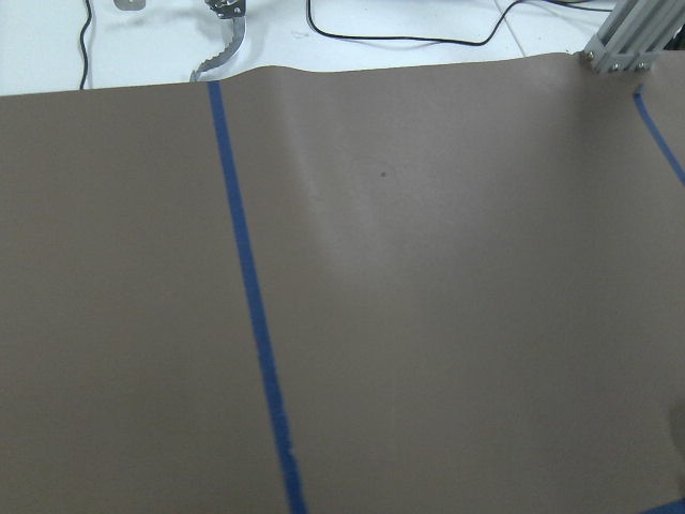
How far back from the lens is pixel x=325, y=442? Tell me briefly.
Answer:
307 mm, roughly.
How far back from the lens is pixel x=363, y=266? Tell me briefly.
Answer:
365 mm, roughly.
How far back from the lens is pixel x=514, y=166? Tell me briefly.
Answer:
427 mm, roughly.
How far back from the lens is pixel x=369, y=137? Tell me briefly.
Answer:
420 mm, roughly.
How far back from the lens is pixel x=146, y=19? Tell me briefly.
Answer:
591 mm, roughly.
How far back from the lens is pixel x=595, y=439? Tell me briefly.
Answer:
330 mm, roughly.
